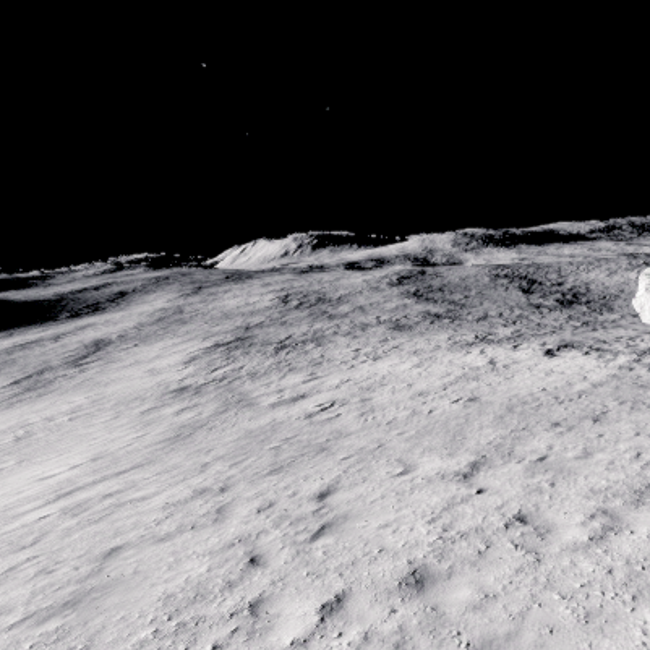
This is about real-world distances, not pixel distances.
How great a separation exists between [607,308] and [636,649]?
57.4 m

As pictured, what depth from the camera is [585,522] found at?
7840 millimetres

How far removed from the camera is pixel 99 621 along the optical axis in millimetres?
7269

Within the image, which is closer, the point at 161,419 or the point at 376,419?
the point at 376,419

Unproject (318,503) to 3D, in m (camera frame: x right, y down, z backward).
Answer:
(-0.17, 3.43, -10.35)

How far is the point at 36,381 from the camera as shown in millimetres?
50141

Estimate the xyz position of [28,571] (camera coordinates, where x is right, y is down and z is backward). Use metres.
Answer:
(-5.50, 4.53, -9.54)

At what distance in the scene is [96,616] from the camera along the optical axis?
742 cm

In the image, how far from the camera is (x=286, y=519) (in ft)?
32.2

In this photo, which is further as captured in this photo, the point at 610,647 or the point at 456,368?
the point at 456,368

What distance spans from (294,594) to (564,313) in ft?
175

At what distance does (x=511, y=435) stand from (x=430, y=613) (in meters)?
7.40

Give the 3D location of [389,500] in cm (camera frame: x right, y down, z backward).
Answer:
(114, 318, -987)

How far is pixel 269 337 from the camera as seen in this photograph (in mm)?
55112

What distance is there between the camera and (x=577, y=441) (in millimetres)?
11576

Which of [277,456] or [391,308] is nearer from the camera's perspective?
[277,456]

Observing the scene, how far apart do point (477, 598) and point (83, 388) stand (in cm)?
4380

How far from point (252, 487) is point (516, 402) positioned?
8.72 metres

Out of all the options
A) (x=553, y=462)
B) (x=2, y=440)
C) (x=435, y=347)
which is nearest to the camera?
(x=553, y=462)

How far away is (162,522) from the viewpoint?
10.8 metres

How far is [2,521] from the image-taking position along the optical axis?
1368cm

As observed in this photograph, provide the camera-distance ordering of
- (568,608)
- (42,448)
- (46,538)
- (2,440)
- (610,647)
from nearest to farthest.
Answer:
1. (610,647)
2. (568,608)
3. (46,538)
4. (42,448)
5. (2,440)

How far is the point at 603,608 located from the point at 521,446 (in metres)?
6.19
